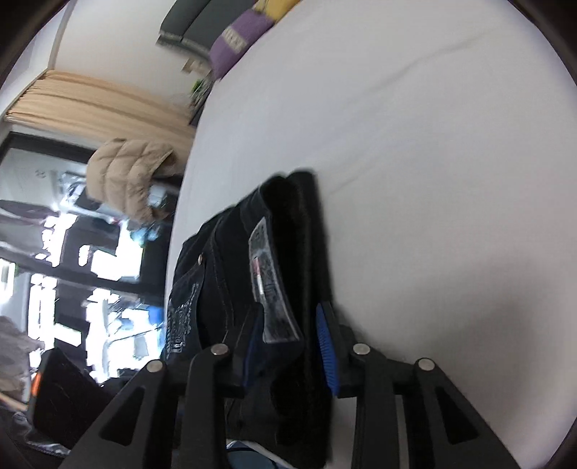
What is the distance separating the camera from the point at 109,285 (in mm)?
1025

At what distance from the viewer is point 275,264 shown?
135mm

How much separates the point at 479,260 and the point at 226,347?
120 mm

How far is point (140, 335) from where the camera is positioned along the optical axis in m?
1.946

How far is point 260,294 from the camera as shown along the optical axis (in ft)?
0.464

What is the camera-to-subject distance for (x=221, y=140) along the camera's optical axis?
43.2cm

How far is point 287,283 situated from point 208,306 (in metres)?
0.093

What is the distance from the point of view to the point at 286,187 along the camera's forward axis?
0.527ft

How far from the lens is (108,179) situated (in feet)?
3.111

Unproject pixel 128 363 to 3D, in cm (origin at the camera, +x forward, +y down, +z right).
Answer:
(173.0, 129.9, -182.9)

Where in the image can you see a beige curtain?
[90, 105]

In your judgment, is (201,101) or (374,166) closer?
(374,166)

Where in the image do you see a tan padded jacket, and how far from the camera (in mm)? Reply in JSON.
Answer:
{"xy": [130, 169], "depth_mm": 1026}

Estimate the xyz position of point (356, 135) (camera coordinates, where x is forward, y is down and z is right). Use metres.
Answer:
(0.155, -0.089, 0.052)

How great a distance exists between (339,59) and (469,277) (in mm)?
267

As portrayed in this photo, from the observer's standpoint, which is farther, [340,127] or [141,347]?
[141,347]

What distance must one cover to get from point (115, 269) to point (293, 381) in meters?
2.916

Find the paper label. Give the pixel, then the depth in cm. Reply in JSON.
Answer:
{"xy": [271, 284], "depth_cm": 13.4}

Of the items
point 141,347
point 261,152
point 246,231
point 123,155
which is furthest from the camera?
point 141,347

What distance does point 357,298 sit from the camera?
0.130 m
